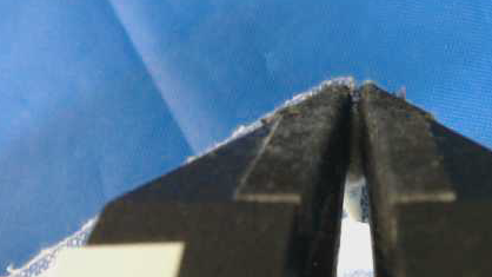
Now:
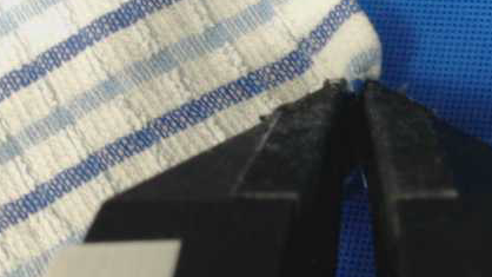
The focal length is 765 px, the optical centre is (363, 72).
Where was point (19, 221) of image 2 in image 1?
out of view
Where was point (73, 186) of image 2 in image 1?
out of view
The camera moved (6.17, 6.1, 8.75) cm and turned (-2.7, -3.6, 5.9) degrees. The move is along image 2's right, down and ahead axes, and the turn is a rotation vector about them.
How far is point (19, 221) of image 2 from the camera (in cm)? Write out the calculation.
Match in image 1: out of view, so can't triangulate
Estimated depth ≈ 17.2 cm
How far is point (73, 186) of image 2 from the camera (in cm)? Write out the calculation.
Match in image 1: out of view, so can't triangulate
Estimated depth ≈ 17.3 cm
